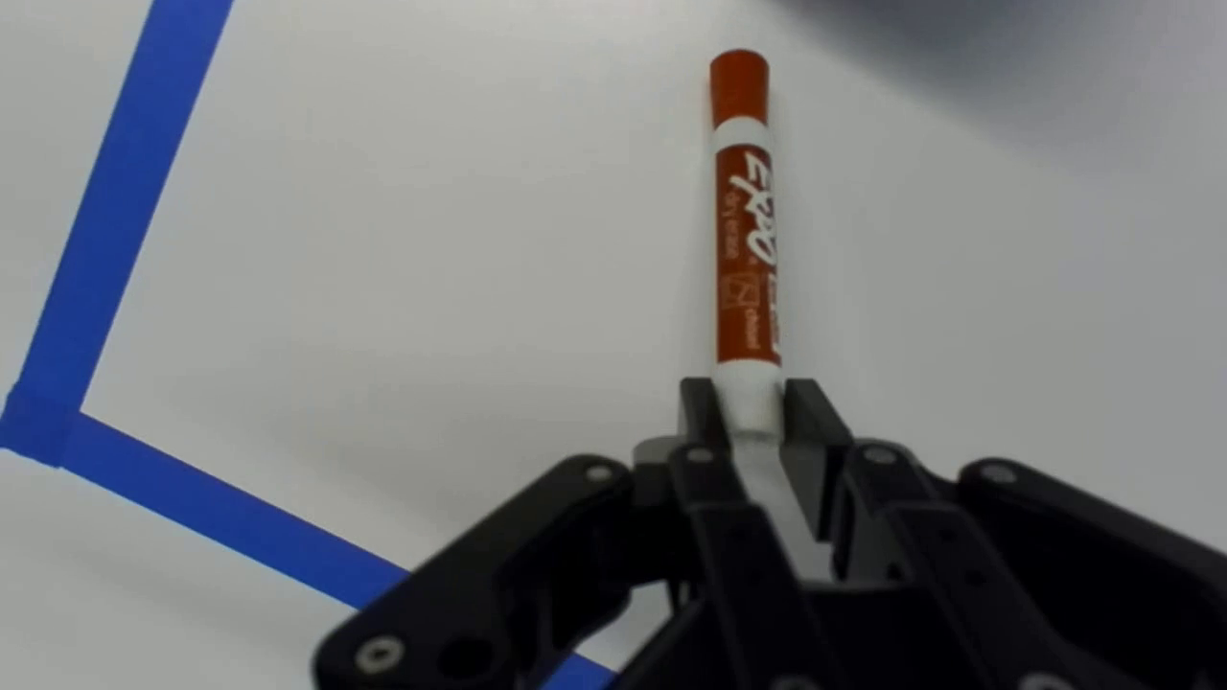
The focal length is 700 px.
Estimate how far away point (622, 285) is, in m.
0.234
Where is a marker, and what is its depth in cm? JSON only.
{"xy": [748, 379], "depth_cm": 16.9}
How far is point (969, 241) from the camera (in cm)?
22.5
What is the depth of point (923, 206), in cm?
22.4
